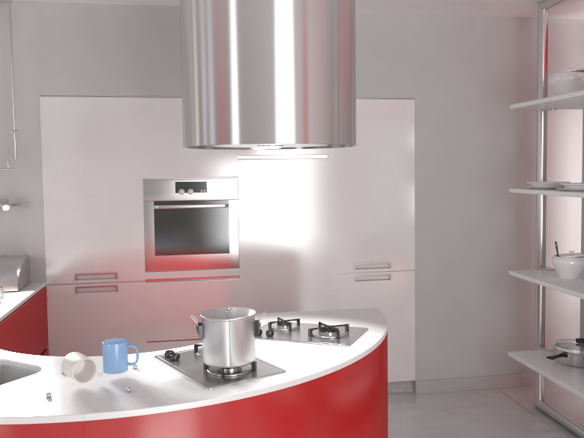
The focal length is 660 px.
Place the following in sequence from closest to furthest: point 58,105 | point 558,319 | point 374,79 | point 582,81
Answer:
point 582,81, point 58,105, point 374,79, point 558,319

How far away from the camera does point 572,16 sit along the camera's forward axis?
453 centimetres

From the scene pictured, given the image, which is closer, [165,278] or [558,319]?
[165,278]

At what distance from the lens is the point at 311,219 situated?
14.5 ft

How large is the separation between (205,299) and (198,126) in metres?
2.25

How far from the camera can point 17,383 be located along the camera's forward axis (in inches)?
86.6

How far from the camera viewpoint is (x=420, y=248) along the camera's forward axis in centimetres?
454

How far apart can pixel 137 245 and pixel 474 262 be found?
228 cm

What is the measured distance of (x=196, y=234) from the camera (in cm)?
431

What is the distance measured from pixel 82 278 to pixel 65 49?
142 centimetres

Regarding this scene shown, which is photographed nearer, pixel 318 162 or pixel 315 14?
pixel 315 14

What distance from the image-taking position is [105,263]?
424 centimetres

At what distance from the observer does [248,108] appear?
7.14ft

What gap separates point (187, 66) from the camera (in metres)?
2.32

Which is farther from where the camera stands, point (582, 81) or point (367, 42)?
point (367, 42)

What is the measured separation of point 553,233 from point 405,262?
111 centimetres

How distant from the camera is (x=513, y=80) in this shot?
455cm

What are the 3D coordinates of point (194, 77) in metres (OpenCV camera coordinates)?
(-0.33, -0.49, 2.28)

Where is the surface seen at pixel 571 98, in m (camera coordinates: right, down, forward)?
(1.45, -0.63, 3.40)

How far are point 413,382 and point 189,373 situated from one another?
2.75 metres

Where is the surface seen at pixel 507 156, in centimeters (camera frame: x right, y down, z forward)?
(151, -43, 459)

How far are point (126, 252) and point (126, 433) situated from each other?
2.42m

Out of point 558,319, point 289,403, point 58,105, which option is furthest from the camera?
point 558,319
